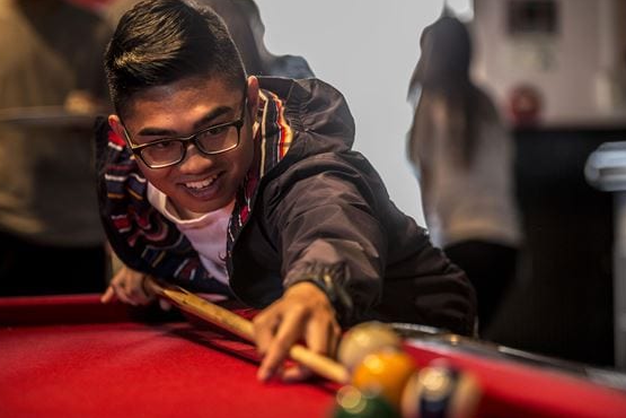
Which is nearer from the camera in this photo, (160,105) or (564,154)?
(160,105)

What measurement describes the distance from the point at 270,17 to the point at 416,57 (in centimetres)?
134

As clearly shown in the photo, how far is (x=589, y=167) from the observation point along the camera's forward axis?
18.7ft

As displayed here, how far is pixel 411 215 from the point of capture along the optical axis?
2.36m

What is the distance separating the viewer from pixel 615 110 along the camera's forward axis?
6472 millimetres

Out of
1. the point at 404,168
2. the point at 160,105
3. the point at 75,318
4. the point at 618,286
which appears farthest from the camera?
the point at 618,286

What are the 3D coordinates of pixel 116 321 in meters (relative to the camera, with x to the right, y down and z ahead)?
(-0.44, 0.25, 2.32)

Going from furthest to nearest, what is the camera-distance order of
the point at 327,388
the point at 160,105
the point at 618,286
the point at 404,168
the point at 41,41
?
the point at 618,286 → the point at 41,41 → the point at 404,168 → the point at 160,105 → the point at 327,388

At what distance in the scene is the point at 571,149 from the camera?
5.94 m

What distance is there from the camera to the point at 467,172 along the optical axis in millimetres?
3981

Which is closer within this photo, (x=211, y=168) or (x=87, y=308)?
(x=211, y=168)

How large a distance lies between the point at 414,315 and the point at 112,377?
2.91 feet

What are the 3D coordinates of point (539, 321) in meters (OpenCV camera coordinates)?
(1.31, 0.65, 5.99)

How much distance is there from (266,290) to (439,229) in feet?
6.78

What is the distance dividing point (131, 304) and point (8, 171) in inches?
71.5

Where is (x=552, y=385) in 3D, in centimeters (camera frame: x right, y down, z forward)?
(24, 18, 104)

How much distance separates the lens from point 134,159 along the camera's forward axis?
2101 millimetres

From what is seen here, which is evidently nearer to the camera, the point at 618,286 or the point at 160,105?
the point at 160,105

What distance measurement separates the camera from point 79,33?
3.99 m

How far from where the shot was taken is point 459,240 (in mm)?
3970

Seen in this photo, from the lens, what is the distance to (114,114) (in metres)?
2.03

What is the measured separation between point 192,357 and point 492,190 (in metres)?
2.58

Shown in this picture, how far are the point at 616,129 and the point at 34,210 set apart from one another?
3.57 m
